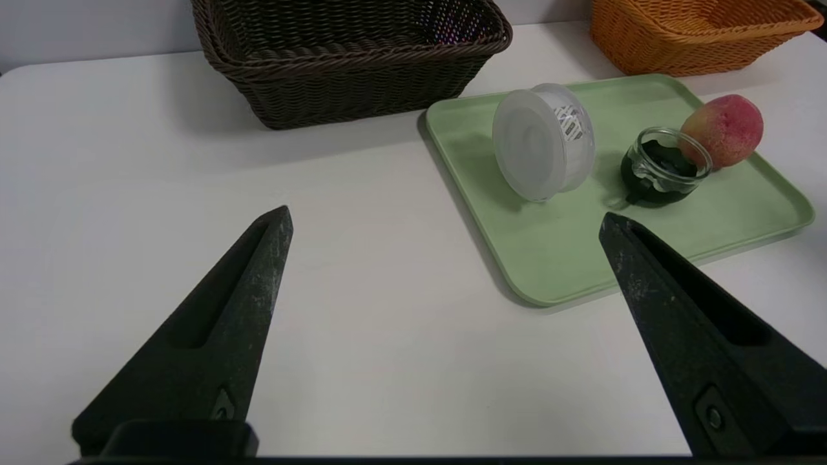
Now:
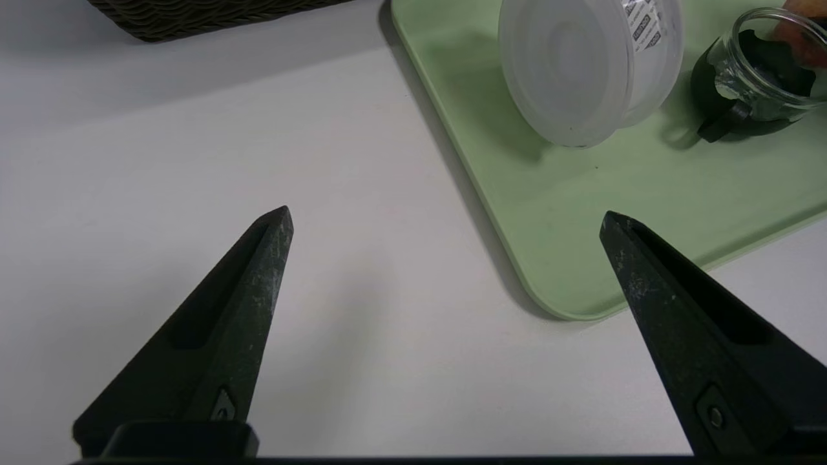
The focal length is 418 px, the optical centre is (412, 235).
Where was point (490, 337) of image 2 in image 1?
[486, 313]
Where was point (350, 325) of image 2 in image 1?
[395, 299]
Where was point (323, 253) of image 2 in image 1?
[378, 255]
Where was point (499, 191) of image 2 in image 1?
[493, 227]
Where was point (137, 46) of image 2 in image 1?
[267, 131]
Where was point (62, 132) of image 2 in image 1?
[221, 176]
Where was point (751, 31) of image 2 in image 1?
[654, 141]
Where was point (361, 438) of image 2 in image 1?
[400, 365]
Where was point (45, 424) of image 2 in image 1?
hidden
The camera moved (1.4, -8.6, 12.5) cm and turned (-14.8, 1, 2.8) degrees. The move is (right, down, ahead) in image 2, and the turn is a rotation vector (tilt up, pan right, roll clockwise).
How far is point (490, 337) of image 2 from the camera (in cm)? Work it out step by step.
Match in image 1: (486, 313)
Lens distortion: small
With the camera's turn undone = (486, 313) rotated by (14.8, -1, -2.8) degrees = (479, 201)
Disparity in y = 201 − 337 = -136 px
Pixels from centre = 201 − 235 = -34 px
Depth = (focal length × move down − pixels from centre × move ahead) ÷ disparity = (418 × (-8.6) − (-34) × 12.5) ÷ (-136) = (-3594.8 − (-425)) ÷ (-136) = -3169.8 ÷ (-136) = 23.3 cm
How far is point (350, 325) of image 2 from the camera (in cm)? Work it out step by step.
Match in image 1: (395, 299)
Lens distortion: small
With the camera's turn undone = (395, 299) rotated by (14.8, -1, -2.8) degrees = (388, 191)
Disparity in y = 191 − 325 = -134 px
Pixels from centre = 191 − 235 = -44 px
Depth = (focal length × move down − pixels from centre × move ahead) ÷ disparity = (418 × (-8.6) − (-44) × 12.5) ÷ (-134) = (-3594.8 − (-550)) ÷ (-134) = -3044.8 ÷ (-134) = 22.7 cm
